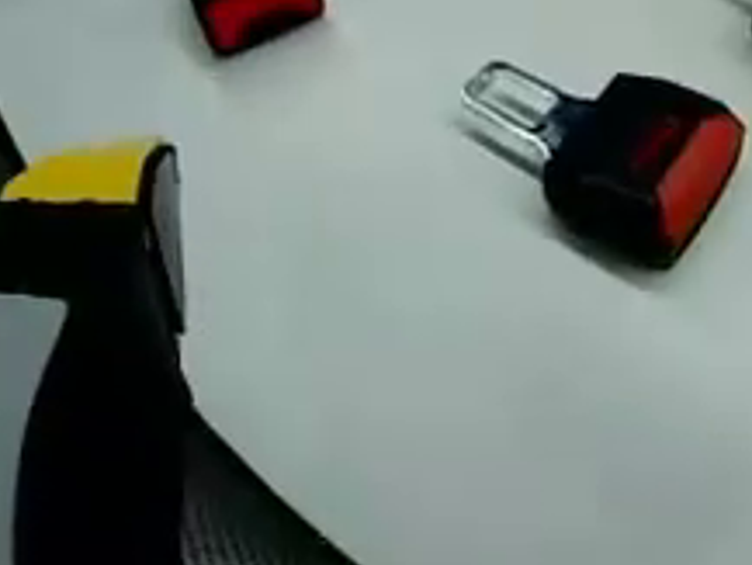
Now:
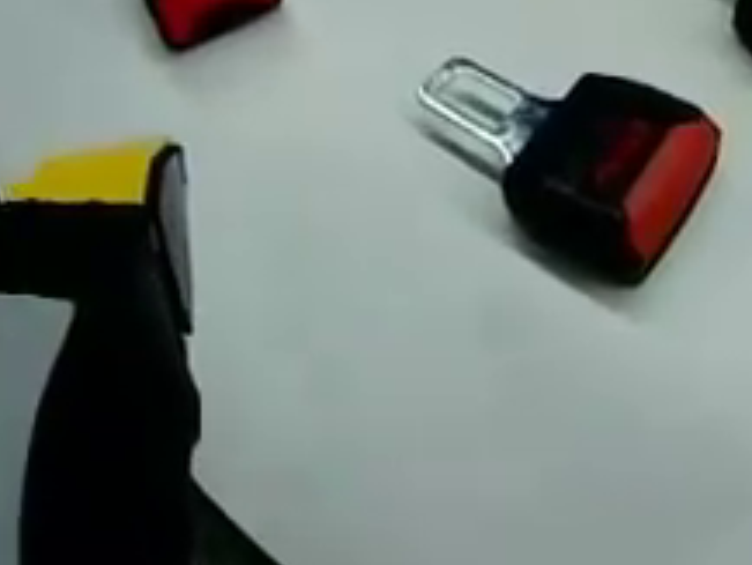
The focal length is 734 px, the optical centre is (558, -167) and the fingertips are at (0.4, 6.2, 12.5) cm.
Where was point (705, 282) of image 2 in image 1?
[730, 270]
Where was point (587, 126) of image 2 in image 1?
[621, 121]
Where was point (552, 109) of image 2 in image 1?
[587, 107]
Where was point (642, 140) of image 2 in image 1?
[673, 133]
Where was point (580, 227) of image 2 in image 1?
[616, 216]
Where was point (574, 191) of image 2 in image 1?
[611, 181]
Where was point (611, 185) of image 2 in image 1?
[645, 173]
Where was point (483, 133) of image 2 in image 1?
[522, 131]
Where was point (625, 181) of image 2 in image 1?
[658, 170]
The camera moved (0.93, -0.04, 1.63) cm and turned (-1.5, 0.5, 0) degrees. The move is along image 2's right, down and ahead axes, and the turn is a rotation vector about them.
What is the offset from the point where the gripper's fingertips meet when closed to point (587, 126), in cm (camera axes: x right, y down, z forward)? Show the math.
In image 1: (621, 121)
Lens distortion: too large to triangulate
Depth by eye ≈ 18.9 cm
Right of the camera ≈ 0.8 cm
Down from the camera ≈ 8.0 cm
Offset = (right, down, depth) − fingertips = (0.8, 8.0, 18.9) − (0.4, 6.2, 12.5) = (0.4, 1.8, 6.4) cm
Is that point where the fingertips would close? no
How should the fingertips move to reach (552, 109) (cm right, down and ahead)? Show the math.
In image 1: (587, 107)
Lens distortion: too large to triangulate
Depth by eye ≈ 20.2 cm
Right of the camera ≈ -0.2 cm
Down from the camera ≈ 8.0 cm
Offset = (right, down, depth) − fingertips = (-0.2, 8.0, 20.2) − (0.4, 6.2, 12.5) = (-0.6, 1.8, 7.7) cm
Is that point where the fingertips would close? no
